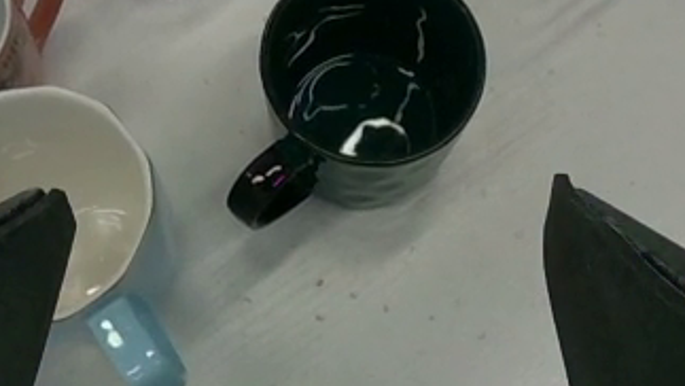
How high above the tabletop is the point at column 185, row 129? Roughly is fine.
0 centimetres.
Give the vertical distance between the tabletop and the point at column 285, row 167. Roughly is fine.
7 centimetres.
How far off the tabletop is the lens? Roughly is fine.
38 centimetres.
